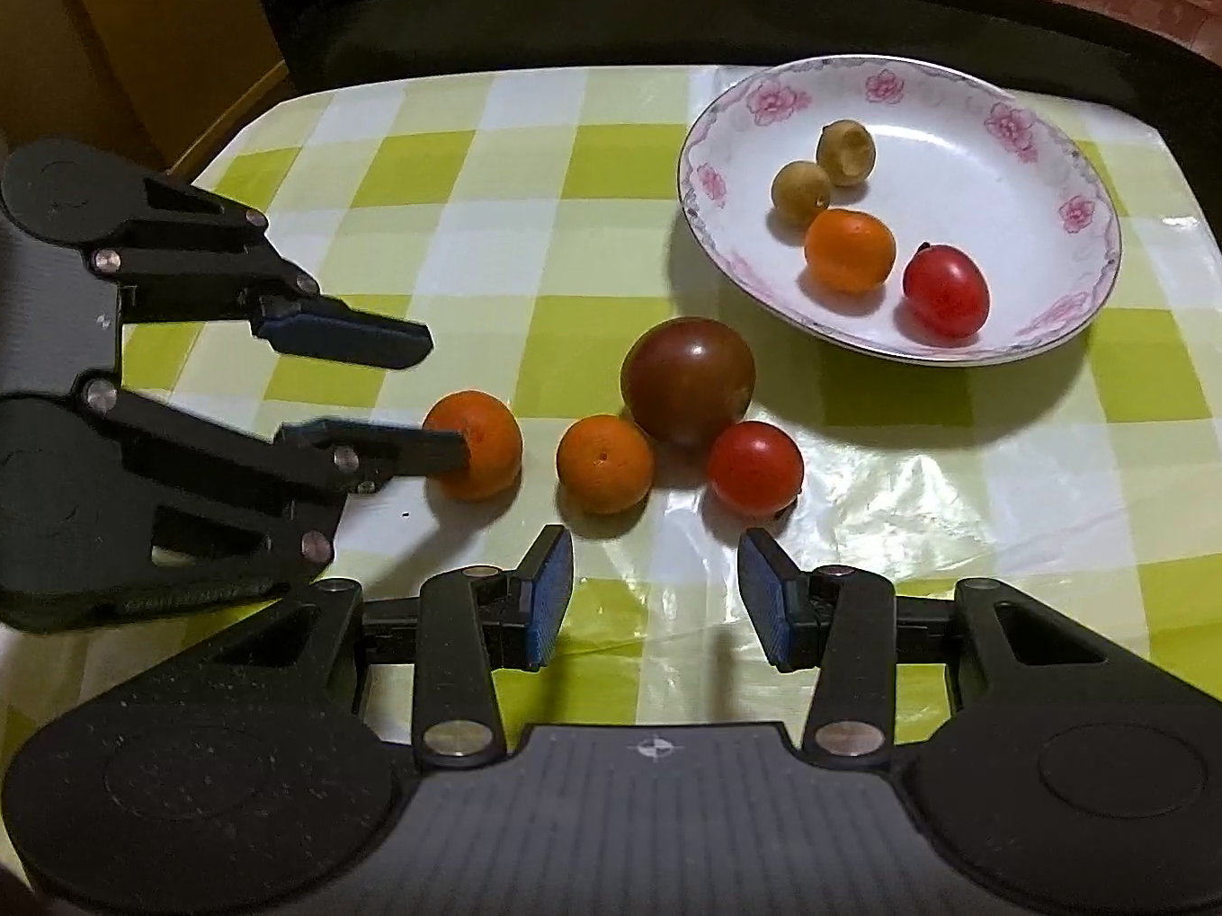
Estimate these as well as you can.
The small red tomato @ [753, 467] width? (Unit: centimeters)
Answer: 2.9 cm
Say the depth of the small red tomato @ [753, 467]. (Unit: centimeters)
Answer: 19.3 cm
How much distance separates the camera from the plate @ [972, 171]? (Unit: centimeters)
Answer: 27.3 cm
